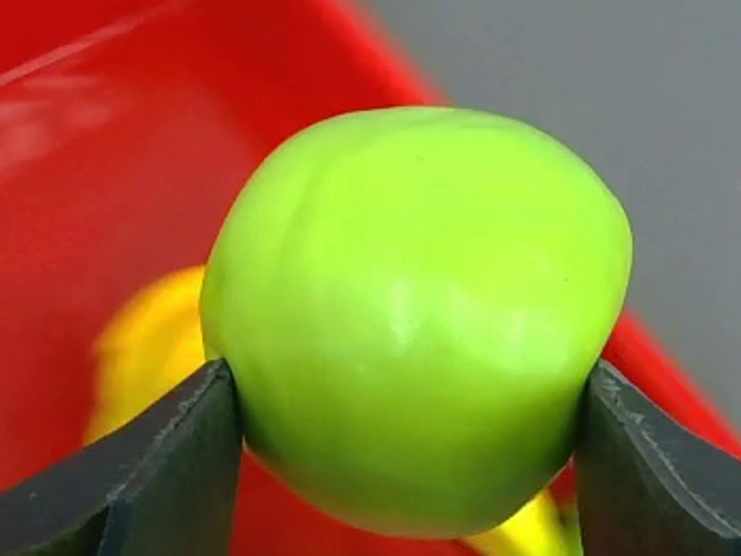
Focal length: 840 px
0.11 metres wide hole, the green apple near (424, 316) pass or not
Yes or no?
Yes
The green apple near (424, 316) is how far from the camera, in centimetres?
Relative to the camera, the green apple near (424, 316) sits at a depth of 12.0 centimetres.
